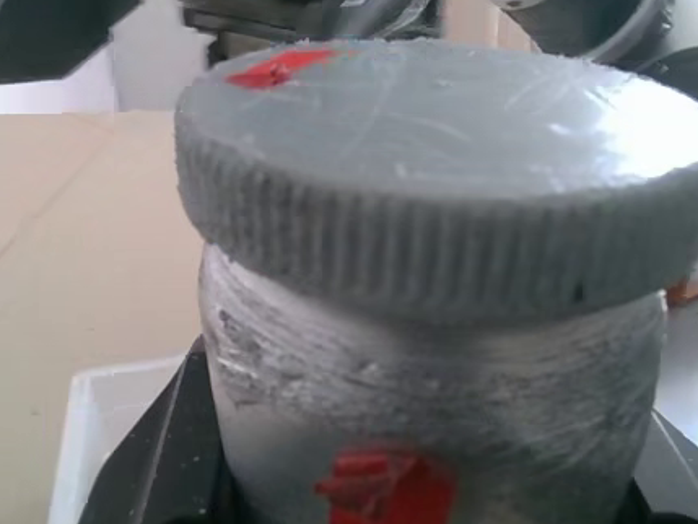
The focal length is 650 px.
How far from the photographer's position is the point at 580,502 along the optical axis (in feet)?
0.197

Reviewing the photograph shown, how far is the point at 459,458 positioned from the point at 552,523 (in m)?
0.012

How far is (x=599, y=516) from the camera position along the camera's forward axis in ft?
0.206

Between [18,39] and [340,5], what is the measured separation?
65 mm

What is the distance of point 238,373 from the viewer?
0.059 m

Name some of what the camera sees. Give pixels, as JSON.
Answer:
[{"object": "scuffed clear jar", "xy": [453, 394]}]

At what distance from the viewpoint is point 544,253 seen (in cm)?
5.3

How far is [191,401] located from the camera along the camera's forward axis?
7.1 cm

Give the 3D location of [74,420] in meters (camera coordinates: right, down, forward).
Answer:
(-0.105, 0.061, 0.237)

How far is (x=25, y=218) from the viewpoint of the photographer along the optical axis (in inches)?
18.22

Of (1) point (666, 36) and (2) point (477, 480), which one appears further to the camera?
(1) point (666, 36)

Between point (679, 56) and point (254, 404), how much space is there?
31.2 cm

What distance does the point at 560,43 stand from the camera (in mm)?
301

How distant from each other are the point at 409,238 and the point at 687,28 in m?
0.311

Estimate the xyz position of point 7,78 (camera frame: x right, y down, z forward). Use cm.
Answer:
(-6.8, -3.6, 12.6)

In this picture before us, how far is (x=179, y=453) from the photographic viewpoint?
6.4cm
